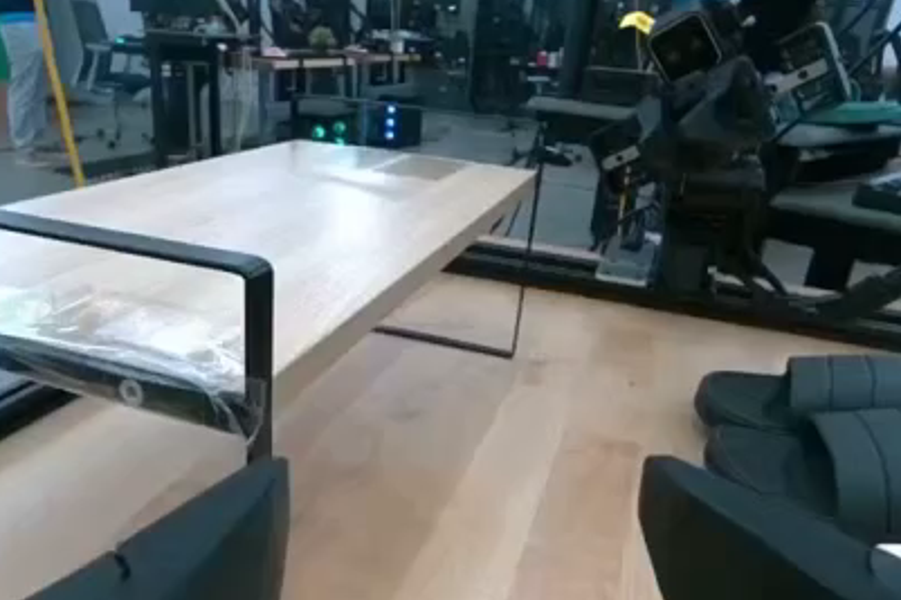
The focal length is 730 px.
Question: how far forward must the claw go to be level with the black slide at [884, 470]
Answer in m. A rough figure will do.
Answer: 0.22 metres.

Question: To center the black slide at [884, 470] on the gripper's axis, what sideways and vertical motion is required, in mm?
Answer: 227 millimetres to the right / 115 millimetres down.

